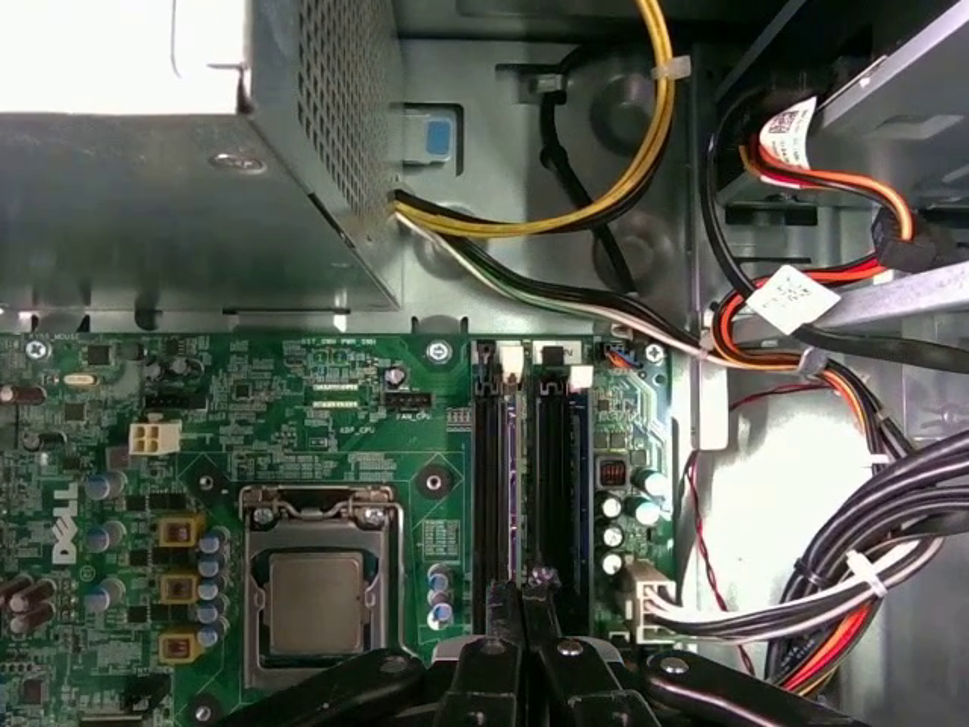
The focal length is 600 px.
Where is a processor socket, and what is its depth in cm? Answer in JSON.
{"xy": [314, 595], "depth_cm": 19.1}
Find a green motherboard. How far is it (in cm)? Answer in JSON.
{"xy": [348, 394], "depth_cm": 20.0}
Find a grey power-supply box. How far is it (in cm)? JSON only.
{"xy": [152, 199], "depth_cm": 8.6}
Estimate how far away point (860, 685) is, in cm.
22.0
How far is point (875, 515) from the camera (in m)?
0.152
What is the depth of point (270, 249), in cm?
11.8
